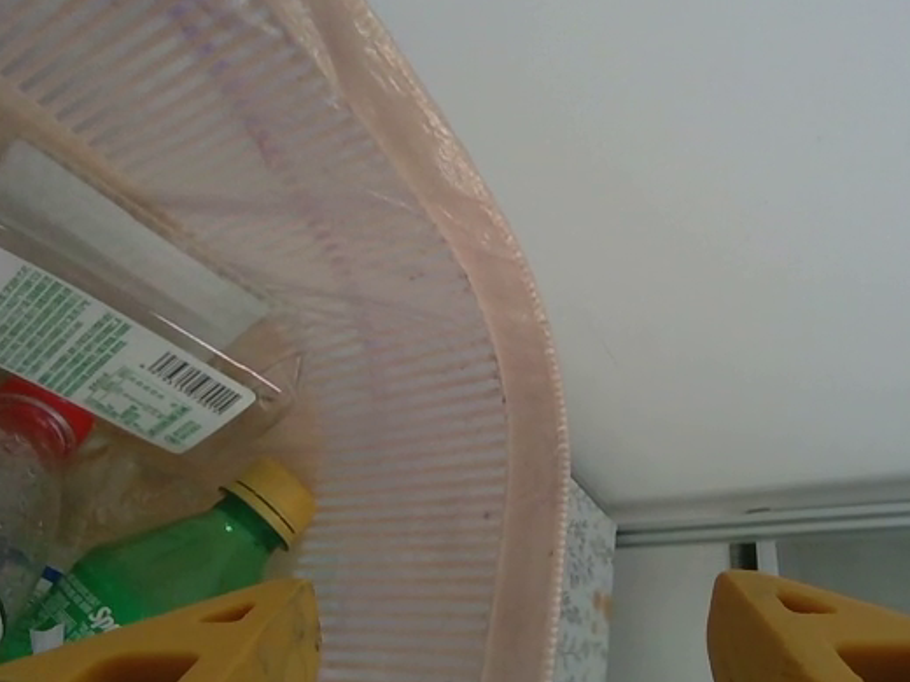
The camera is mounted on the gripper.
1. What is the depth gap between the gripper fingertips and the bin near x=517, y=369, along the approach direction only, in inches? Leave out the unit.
5.4
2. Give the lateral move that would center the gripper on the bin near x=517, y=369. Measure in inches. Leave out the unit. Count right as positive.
+0.1
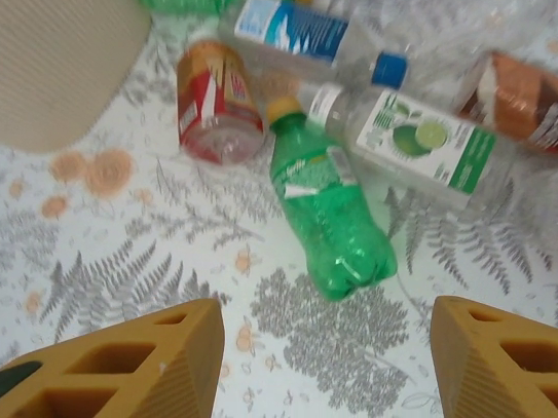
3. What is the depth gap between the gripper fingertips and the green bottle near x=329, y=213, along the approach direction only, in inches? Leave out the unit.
6.6
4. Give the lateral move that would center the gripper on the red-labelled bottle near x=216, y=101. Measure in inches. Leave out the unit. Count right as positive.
-3.2
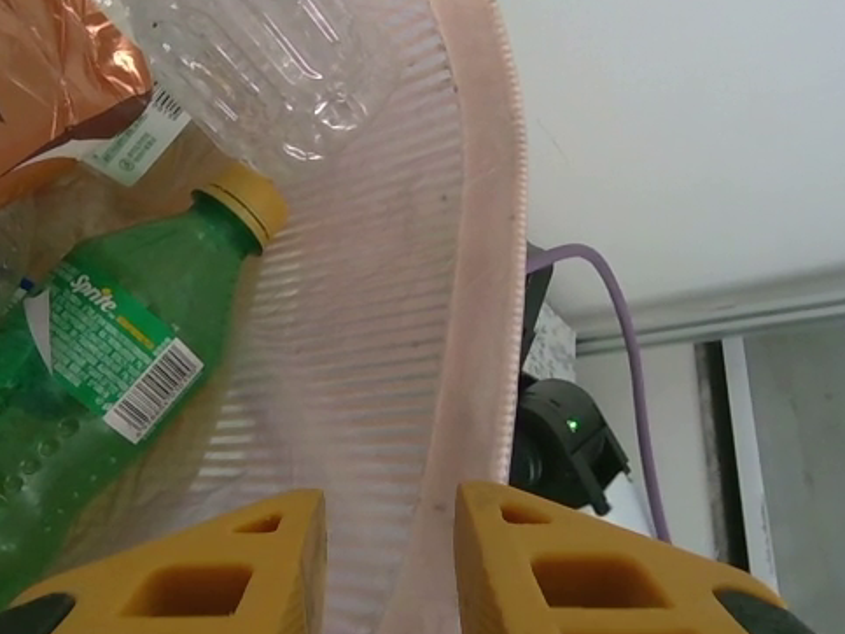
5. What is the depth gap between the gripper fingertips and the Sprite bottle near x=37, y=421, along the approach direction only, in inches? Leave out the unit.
3.5
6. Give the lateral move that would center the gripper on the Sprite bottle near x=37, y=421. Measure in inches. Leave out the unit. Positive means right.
-4.0
